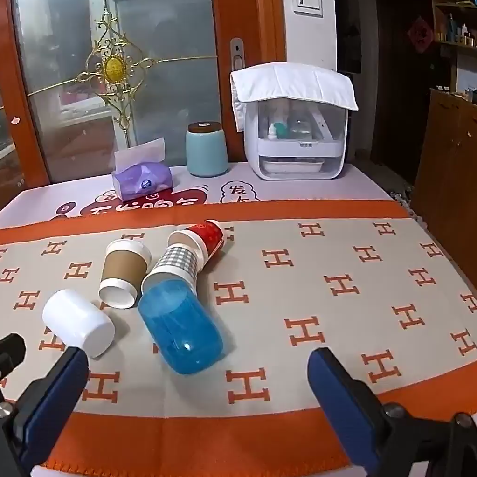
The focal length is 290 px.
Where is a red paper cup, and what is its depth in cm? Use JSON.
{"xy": [205, 237], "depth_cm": 42.8}
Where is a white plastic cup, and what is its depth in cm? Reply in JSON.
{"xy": [73, 319], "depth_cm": 32.7}
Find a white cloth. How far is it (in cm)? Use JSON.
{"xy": [275, 79], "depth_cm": 52.1}
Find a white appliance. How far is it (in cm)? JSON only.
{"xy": [288, 109], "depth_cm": 58.5}
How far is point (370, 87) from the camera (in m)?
2.32
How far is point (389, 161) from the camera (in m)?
2.49
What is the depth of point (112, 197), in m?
0.70
